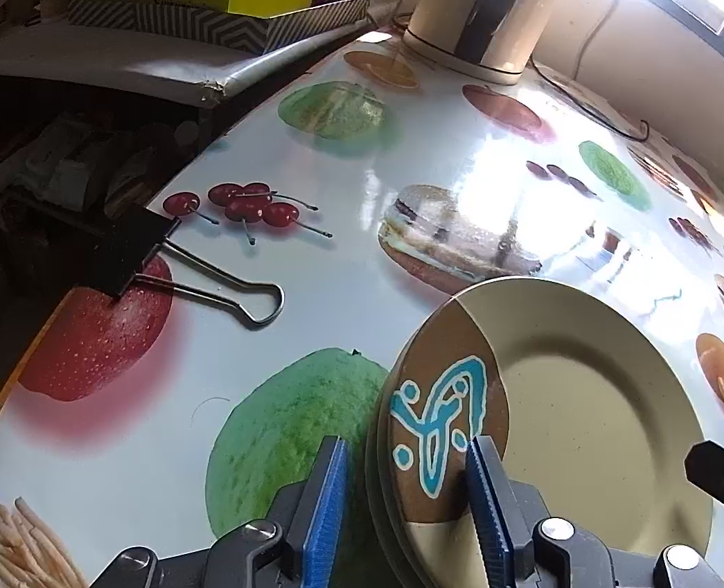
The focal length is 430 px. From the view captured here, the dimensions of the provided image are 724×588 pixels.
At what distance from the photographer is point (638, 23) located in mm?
478

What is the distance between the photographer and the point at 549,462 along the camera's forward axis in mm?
132

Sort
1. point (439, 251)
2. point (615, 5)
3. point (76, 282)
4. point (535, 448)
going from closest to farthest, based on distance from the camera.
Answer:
point (535, 448)
point (76, 282)
point (439, 251)
point (615, 5)

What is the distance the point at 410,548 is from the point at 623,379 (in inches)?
4.71

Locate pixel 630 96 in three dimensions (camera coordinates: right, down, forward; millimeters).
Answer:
(441, -355, 566)

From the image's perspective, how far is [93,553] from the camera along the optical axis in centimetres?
9.9

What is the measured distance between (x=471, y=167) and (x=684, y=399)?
0.647ft

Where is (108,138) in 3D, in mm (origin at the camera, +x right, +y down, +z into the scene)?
(-391, -246, 540)

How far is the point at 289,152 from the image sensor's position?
9.51 inches

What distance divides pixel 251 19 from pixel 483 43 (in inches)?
8.93

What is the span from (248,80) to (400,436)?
0.321 meters

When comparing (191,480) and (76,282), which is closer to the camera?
(191,480)

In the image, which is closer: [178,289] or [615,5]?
[178,289]

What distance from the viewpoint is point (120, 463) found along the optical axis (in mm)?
121

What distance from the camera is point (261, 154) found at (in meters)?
0.235

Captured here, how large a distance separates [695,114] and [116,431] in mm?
853

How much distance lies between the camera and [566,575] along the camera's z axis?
0.178 ft

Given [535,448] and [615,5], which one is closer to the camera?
[535,448]

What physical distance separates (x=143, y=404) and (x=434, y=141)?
0.245m

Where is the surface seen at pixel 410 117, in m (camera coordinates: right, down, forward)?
(0.034, -0.134, 0.300)

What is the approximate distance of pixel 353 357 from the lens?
0.550 ft

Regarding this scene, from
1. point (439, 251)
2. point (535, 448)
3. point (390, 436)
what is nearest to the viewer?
point (390, 436)

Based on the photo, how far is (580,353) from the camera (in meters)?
0.156
